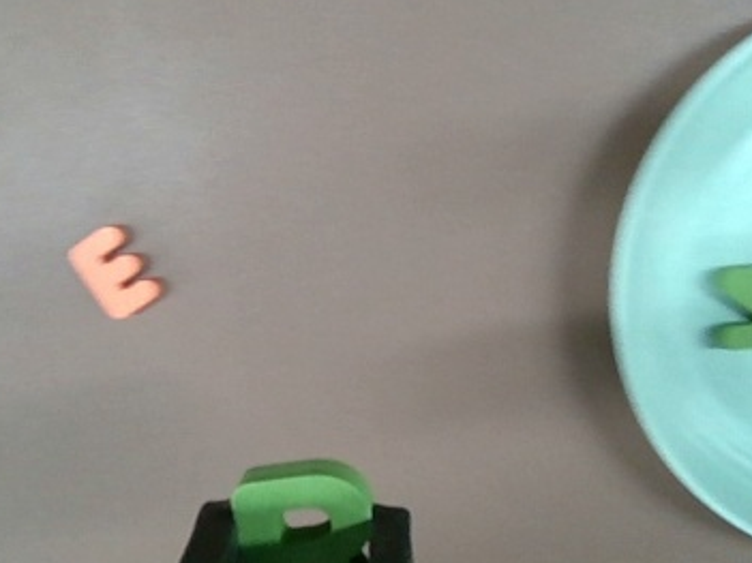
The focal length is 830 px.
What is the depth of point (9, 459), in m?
0.32
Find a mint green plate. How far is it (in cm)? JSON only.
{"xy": [671, 384], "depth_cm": 29.1}
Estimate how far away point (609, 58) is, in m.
0.29
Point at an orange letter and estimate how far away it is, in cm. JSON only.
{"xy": [112, 275], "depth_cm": 30.3}
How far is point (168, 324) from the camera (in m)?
0.31
